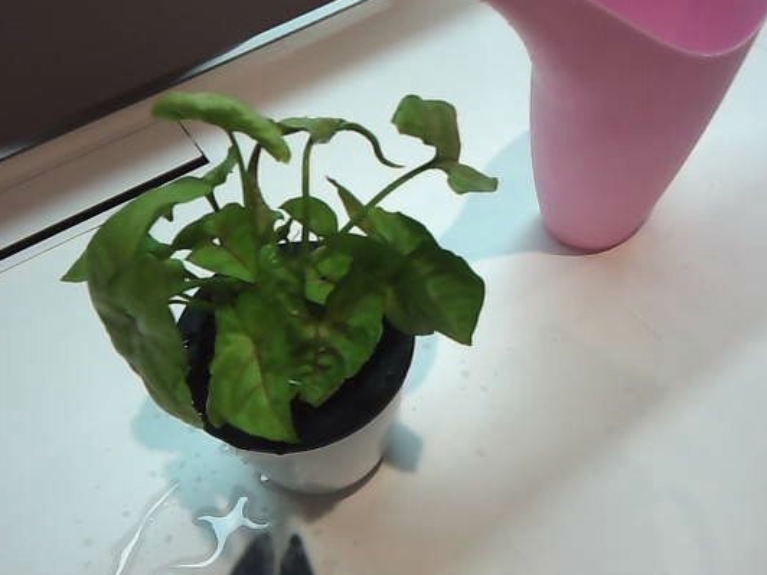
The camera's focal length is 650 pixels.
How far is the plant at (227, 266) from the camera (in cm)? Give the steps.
True size ≈ 17.0 cm
Opposite edges: (74, 264), (472, 270)
Apparent size = √((472 - 74)² + (270 - 264)²) = 398 px
Depth = focal length · true size / apparent size = 650 · 17.0 / 398 = 27.8 cm
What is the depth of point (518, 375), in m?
0.468
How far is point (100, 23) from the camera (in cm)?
62.7
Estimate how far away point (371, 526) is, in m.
0.415
